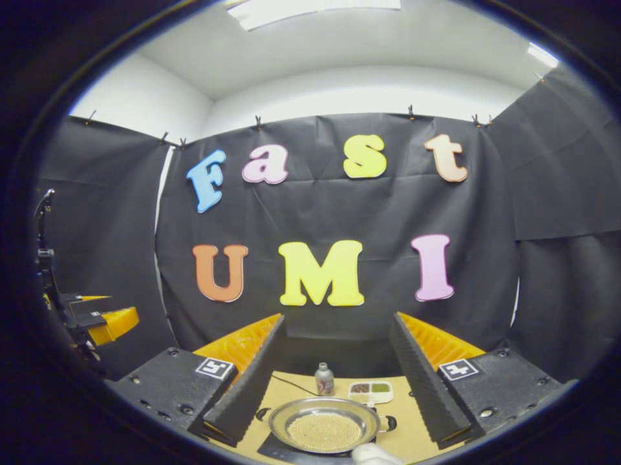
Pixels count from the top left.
<question>closest to cam between pixel <343, 110> and pixel <312, 202>?
A. pixel <343, 110>
B. pixel <312, 202></question>
<answer>B</answer>
<question>closest to cam between pixel <408, 97> and pixel <355, 368>?
A. pixel <408, 97>
B. pixel <355, 368></question>
<answer>B</answer>
<question>closest to cam between pixel <340, 279> and pixel <468, 365>?
A. pixel <468, 365>
B. pixel <340, 279></question>
<answer>A</answer>
<question>How far do you reckon pixel <468, 365> is from pixel <340, 279>?
A. 78.2 centimeters
B. 49.4 centimeters
C. 123.7 centimeters
D. 31.2 centimeters</question>
<answer>A</answer>
<question>If you measured straight from pixel <408, 97> to pixel <355, 368> with a ruler, what would you get?
A. 449.4 centimeters
B. 234.6 centimeters</question>
<answer>B</answer>
